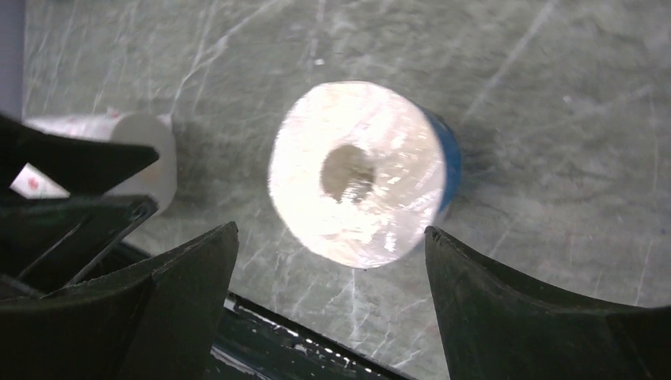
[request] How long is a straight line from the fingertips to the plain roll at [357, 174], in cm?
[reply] Something like 5.6 centimeters.
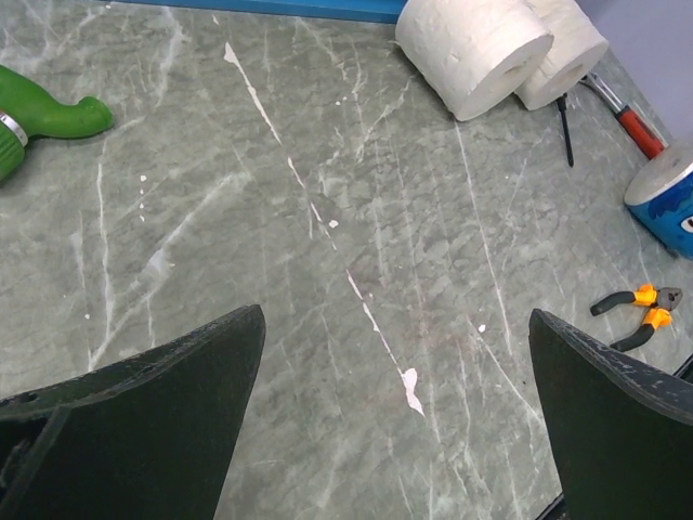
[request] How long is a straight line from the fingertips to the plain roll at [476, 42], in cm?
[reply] Something like 32.6 centimeters.
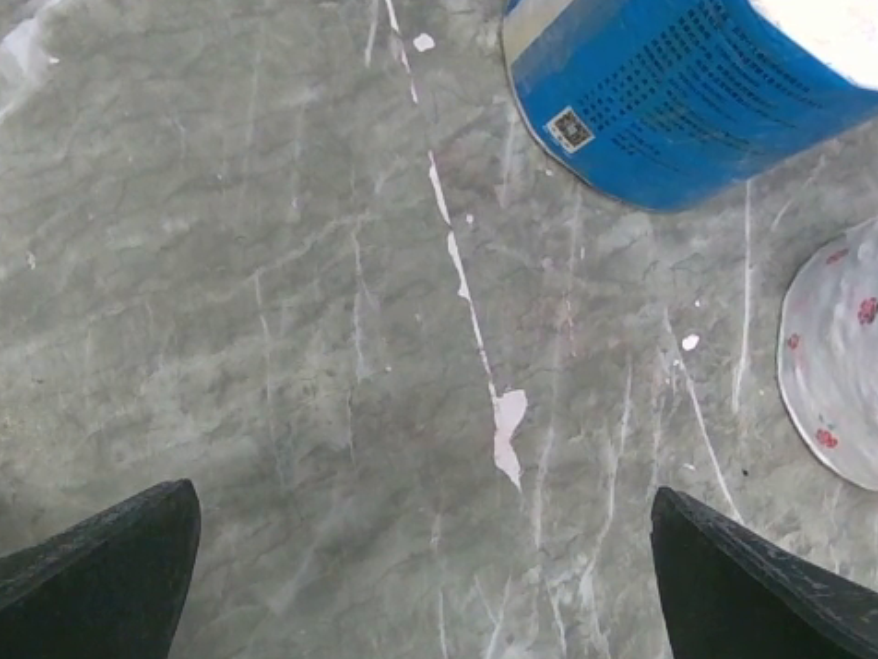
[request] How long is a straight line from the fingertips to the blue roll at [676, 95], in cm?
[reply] Something like 14.8 centimeters.
